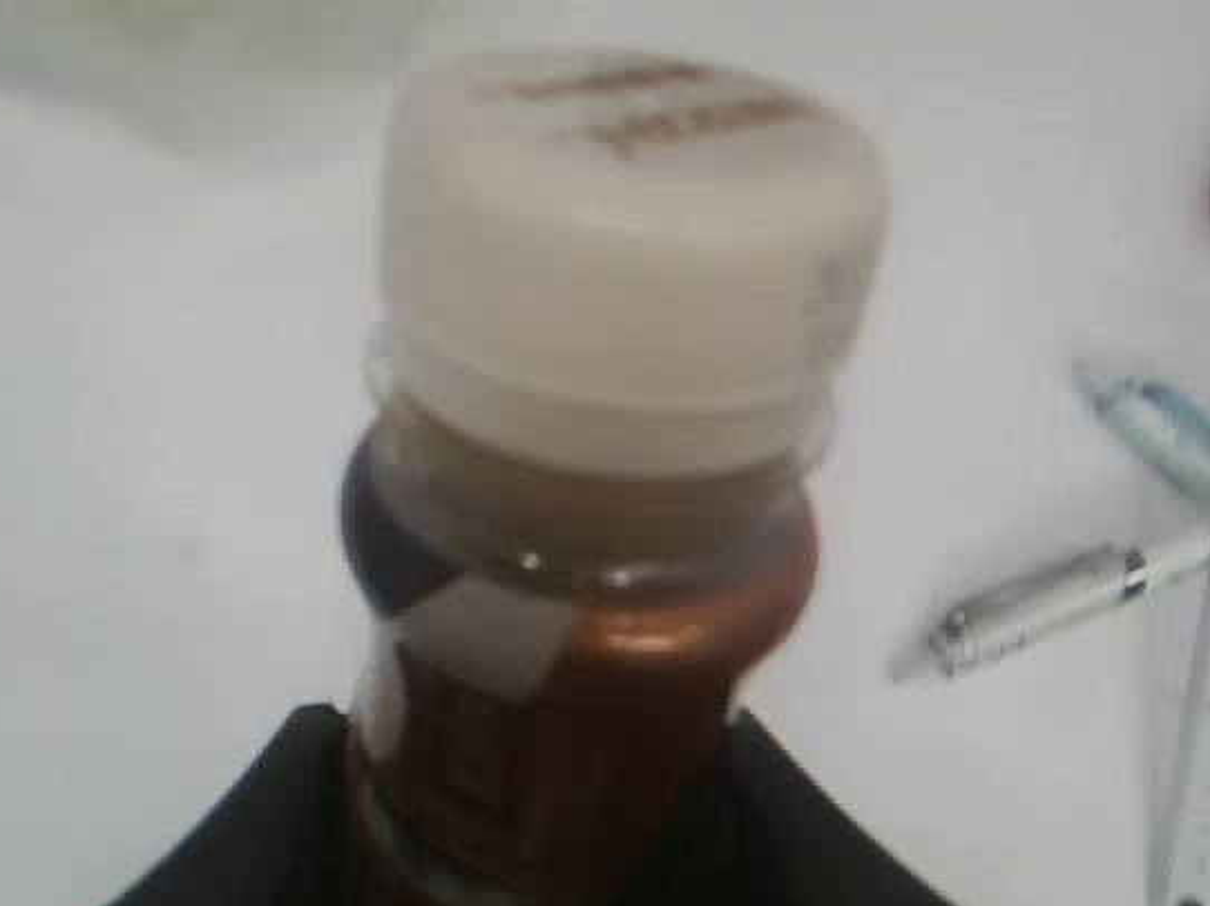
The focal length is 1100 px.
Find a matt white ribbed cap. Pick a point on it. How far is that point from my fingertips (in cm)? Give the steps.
Where the fingertips would meet: at (522, 788), depth ≈ 12.0 cm
Matt white ribbed cap: at (630, 244), depth ≈ 26.6 cm
Ahead = object depth − fingertip depth = 26.6 − 12.0 = 14.6 cm
Right of the fingertips ≈ 2.9 cm
Down from the fingertips ≈ -9.3 cm
Distance = √(ahead² + right² + down²) = √(14.6² + 2.9² + (-9.3)²) = 17.6 cm
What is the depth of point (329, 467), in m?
0.290
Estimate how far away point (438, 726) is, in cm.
8.3
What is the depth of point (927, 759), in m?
0.279
